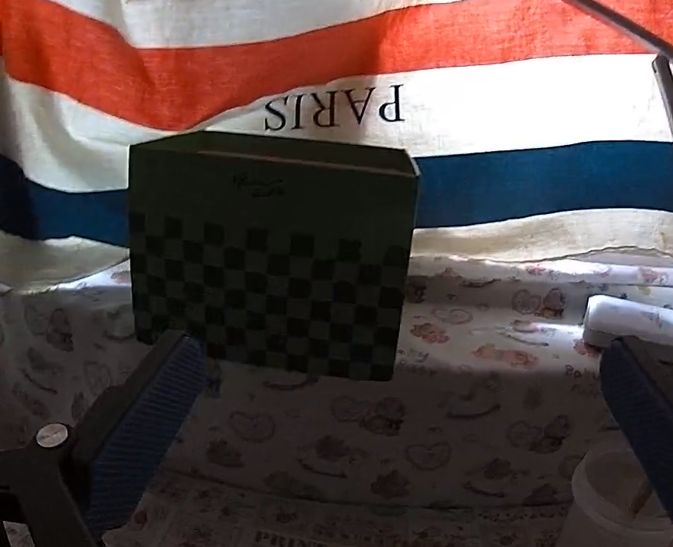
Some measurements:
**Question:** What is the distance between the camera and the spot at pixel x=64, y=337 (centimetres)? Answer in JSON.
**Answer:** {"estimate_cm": 33.8}

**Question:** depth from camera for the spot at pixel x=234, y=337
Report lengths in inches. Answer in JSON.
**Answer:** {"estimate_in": 11.6}

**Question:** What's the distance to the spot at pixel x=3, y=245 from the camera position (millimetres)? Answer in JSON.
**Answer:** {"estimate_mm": 324}

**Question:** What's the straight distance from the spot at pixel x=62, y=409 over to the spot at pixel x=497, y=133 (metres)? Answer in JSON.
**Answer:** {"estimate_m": 0.458}

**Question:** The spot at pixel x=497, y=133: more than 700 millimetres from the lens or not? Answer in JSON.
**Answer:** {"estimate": false}

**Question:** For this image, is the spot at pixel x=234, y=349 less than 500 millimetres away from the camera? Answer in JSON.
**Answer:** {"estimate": true}

